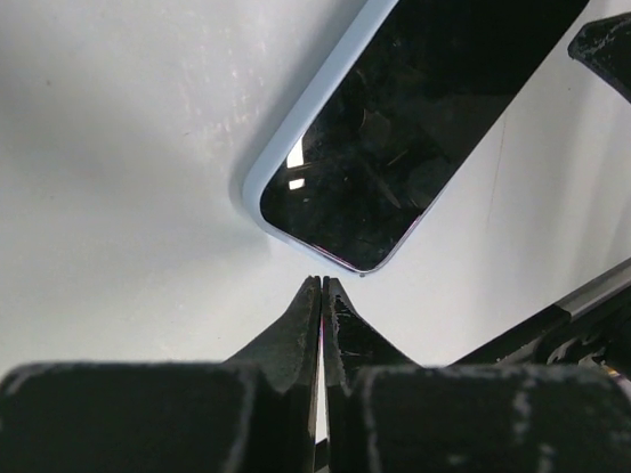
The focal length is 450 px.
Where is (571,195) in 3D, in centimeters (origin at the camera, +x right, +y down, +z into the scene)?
(15.1, -2.5, 25.9)

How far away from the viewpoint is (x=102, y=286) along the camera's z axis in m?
0.14

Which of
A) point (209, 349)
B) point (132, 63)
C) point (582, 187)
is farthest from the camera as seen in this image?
point (582, 187)

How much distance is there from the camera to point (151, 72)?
0.12 meters

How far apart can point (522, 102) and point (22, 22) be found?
18.8cm

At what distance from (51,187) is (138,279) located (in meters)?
0.04

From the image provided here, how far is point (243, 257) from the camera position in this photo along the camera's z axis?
0.16 m

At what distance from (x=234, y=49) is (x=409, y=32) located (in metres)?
0.06

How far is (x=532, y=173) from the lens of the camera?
22.9 cm

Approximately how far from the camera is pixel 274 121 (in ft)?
0.48

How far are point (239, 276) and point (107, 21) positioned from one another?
0.300ft

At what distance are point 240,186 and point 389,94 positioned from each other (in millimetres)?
59

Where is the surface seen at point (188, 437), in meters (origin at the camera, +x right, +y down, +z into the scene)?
(-0.009, 0.014, 0.031)

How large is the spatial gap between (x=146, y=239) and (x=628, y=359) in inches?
14.91

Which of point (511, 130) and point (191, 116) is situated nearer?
point (191, 116)

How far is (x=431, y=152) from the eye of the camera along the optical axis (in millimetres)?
171

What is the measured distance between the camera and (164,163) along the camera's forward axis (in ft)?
0.44

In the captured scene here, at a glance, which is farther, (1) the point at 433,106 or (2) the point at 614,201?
(2) the point at 614,201

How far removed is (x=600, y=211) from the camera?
28.5cm

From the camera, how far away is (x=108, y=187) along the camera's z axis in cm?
13.0

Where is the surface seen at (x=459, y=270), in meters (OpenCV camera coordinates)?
(0.077, 0.018, 0.237)

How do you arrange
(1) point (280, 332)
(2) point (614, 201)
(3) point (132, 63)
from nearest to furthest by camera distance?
1. (1) point (280, 332)
2. (3) point (132, 63)
3. (2) point (614, 201)

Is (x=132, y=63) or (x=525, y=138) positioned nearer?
(x=132, y=63)
